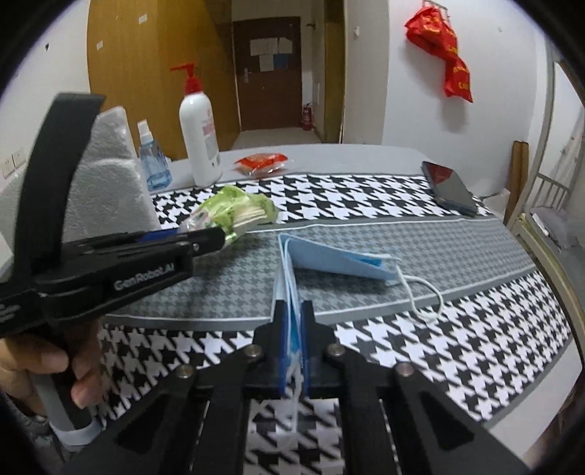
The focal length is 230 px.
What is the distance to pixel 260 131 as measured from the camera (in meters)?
3.328

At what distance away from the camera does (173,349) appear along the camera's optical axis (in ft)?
0.465

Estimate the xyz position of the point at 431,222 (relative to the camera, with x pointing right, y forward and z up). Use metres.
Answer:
(0.176, 0.245, 0.033)

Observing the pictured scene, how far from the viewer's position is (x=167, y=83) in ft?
3.069

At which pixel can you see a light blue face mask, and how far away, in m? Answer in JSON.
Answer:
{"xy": [340, 259], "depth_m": 0.172}

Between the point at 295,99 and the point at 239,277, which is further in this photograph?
the point at 295,99

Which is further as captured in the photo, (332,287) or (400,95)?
(400,95)

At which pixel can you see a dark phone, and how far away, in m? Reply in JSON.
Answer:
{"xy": [452, 190], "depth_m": 0.288}

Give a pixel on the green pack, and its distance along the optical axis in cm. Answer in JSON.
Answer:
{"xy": [238, 210], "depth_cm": 18.2}

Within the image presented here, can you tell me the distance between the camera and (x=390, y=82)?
0.881 meters

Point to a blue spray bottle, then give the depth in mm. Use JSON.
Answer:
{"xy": [154, 164], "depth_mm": 313}

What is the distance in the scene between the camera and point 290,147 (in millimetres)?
433

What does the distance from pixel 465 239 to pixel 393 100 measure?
1152mm

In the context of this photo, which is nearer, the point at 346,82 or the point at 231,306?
the point at 231,306

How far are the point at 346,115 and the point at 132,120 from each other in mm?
1681

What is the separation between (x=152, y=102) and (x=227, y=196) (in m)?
1.374

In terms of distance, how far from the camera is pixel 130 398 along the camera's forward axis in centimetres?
10.6

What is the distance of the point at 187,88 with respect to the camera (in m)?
0.232

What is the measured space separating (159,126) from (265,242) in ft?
4.501

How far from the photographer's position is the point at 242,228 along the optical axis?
0.616 ft

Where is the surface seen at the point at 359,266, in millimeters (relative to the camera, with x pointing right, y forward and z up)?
(53, 173, -14)
